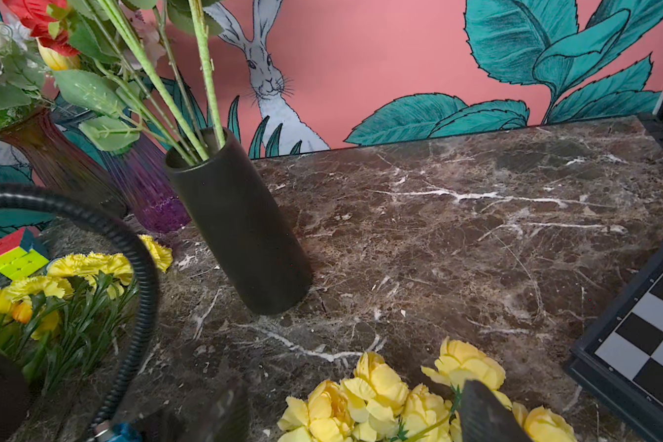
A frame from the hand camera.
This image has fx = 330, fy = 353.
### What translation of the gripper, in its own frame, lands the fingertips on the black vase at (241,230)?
4.4 in to the left, 3.2 in down and 8.8 in forward

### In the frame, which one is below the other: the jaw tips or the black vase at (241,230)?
the jaw tips

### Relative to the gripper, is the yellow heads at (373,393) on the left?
no

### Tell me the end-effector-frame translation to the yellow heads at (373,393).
0.7 in to the right, 6.9 in down and 5.0 in forward

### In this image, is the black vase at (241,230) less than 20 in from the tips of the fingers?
yes

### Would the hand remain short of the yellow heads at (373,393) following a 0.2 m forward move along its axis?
no

